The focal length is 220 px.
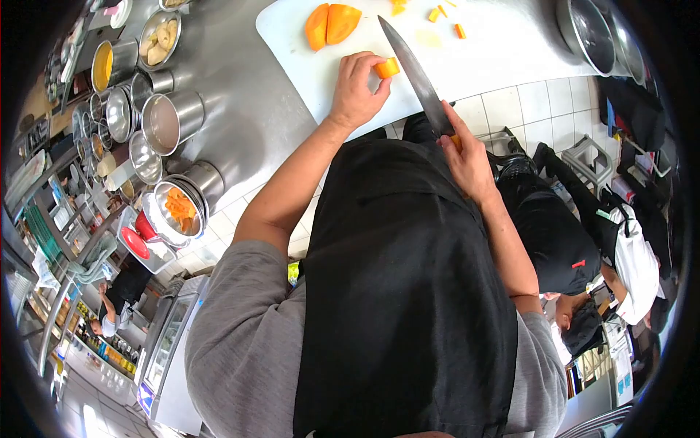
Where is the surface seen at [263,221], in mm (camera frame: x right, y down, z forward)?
(-126, -3, 333)

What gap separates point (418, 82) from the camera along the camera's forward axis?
299mm

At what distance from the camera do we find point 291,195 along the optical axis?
1.160ft

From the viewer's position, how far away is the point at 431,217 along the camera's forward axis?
0.278m

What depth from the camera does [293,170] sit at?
0.351m

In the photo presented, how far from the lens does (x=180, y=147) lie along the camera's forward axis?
1.535 feet

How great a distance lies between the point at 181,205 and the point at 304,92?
39.4cm

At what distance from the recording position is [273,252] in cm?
28.7

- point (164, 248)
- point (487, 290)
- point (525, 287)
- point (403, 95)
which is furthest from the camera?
point (164, 248)

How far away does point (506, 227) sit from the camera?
31.1 cm

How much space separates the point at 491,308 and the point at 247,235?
344 mm

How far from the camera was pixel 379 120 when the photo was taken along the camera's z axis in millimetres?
406

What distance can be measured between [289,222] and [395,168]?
0.237 meters

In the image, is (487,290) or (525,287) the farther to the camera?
(525,287)

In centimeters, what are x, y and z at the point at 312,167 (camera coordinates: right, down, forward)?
(-5.4, -9.4, 36.3)

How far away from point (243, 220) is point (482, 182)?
1.289ft

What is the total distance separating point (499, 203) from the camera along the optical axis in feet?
1.030

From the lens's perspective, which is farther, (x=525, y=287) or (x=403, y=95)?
(x=403, y=95)

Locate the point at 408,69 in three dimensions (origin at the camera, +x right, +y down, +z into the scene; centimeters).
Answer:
(10.6, -25.5, 29.6)

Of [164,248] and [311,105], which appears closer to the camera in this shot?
[311,105]

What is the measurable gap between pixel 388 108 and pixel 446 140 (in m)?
0.130

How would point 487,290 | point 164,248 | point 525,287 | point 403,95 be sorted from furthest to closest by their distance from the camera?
point 164,248 → point 403,95 → point 525,287 → point 487,290

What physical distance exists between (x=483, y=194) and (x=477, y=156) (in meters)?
0.063
